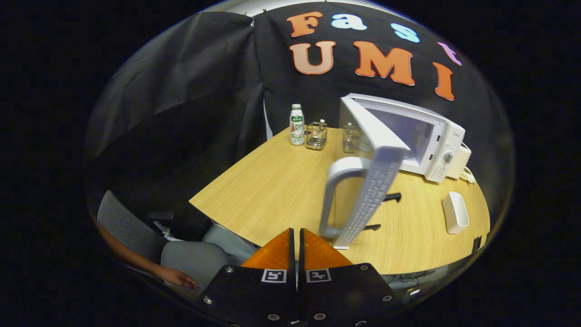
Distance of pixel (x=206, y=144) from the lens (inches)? 27.1 inches.
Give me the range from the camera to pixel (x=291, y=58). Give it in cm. It's about 67.7 centimeters away.
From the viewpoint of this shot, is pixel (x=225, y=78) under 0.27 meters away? No
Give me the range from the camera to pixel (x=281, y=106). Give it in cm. About 95.0 centimeters from the camera.
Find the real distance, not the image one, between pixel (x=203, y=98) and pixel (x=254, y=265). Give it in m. Looks like 0.807 meters.
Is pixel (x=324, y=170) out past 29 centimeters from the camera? Yes
